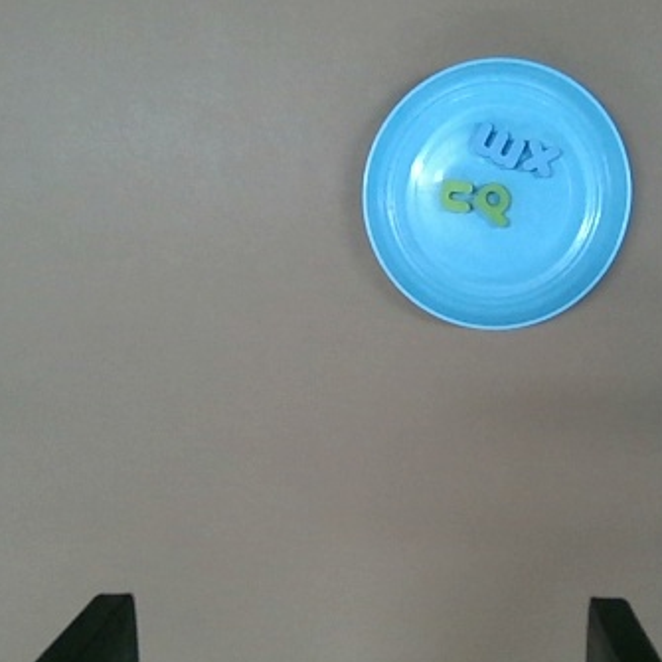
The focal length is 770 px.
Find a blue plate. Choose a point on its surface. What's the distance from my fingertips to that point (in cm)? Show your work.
Where the fingertips would meet: at (361, 642), depth ≈ 16.4 cm
Blue plate: at (496, 176), depth ≈ 58.7 cm
Ahead = object depth - fingertip depth = 58.7 - 16.4 = 42.3 cm
Right of the fingertips ≈ 7.7 cm
Down from the fingertips ≈ -19.7 cm
Straight-line distance = √(ahead² + right² + down²) = √(42.3² + 7.7² + (-19.7)²) = 47.3 cm
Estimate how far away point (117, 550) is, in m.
0.67
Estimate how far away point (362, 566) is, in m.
0.66
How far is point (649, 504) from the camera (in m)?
0.64
